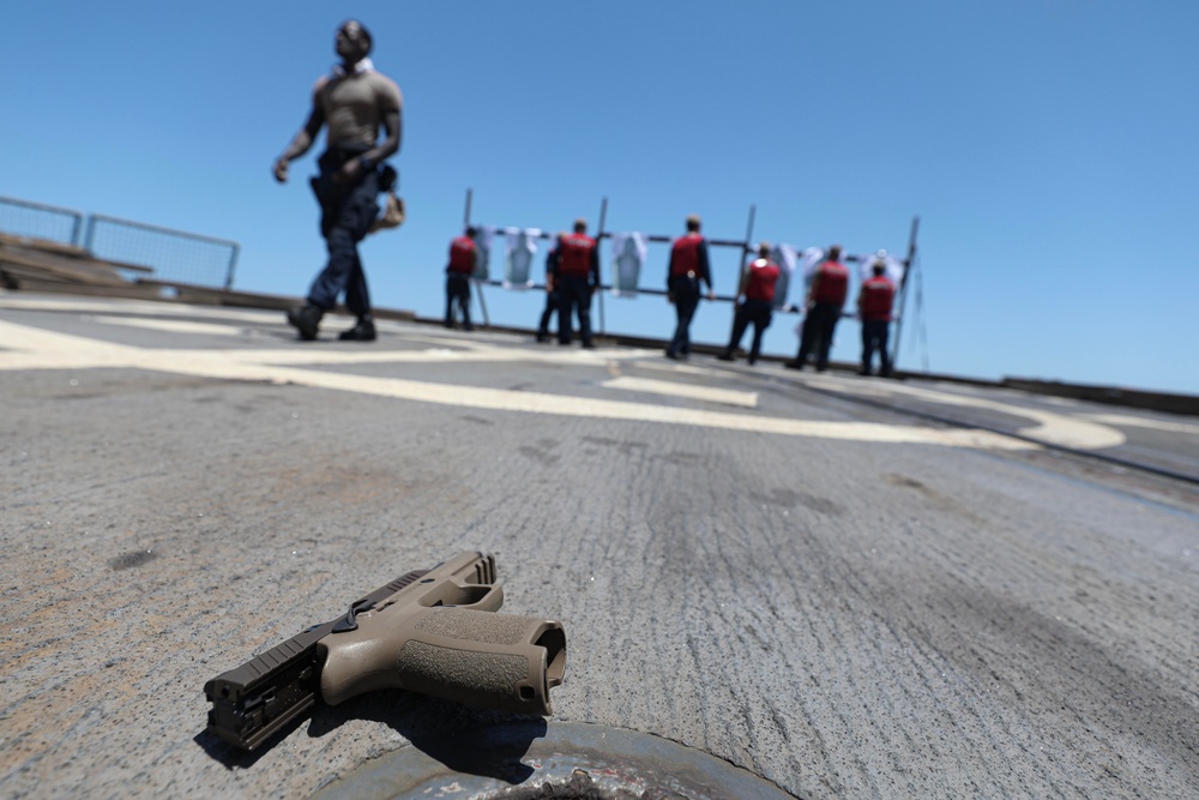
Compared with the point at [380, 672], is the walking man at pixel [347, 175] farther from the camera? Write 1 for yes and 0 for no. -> 1
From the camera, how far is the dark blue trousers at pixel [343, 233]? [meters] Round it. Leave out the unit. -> 4.18
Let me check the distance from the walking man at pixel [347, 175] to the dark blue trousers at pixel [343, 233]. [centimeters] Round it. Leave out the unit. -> 31
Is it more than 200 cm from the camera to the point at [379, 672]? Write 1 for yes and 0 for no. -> 0
